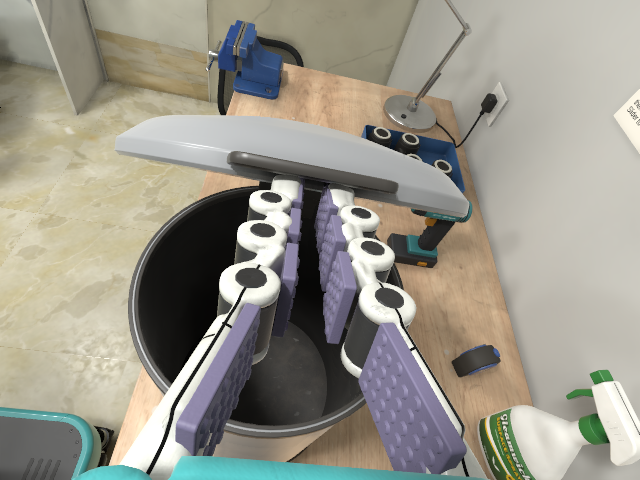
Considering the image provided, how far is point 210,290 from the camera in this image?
0.528 meters

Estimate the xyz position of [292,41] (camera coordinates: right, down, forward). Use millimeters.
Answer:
(-151, -1093, 2056)

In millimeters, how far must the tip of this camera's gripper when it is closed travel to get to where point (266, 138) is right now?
51

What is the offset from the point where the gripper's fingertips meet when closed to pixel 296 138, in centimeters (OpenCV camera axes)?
(-0.7, -4.1, 2.7)

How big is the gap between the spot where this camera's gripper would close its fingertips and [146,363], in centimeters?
20.7

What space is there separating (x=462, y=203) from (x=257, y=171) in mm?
124

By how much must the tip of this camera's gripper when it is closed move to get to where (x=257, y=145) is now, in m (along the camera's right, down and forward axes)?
(-0.025, -0.036, 0.020)

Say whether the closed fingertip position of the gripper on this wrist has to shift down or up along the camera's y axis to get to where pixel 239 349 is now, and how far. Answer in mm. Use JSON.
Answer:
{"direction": "down", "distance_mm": 29}

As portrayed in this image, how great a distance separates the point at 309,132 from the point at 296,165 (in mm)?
47

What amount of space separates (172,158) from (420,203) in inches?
4.81

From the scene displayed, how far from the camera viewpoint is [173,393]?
6.9cm

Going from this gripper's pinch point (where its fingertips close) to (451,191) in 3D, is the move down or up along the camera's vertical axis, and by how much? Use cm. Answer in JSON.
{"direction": "up", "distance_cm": 2.0}

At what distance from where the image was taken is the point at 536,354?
2.341 ft

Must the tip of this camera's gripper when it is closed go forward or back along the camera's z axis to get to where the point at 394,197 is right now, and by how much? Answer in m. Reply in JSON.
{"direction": "forward", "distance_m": 0.029}

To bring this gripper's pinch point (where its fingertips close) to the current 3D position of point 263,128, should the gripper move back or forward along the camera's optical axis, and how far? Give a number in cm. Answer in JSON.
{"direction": "forward", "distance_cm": 3.0}

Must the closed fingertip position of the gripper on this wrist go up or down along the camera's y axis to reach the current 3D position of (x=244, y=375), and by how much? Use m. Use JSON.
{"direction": "down", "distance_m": 0.038}

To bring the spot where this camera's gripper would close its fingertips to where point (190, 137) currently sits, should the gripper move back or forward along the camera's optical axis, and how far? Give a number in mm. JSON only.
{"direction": "forward", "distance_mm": 27}

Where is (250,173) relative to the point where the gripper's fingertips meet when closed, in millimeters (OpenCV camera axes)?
(-27, -23, 17)

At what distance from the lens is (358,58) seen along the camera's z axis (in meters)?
2.113

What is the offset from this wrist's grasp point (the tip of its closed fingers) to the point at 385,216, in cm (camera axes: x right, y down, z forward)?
(16.1, -4.9, 74.9)
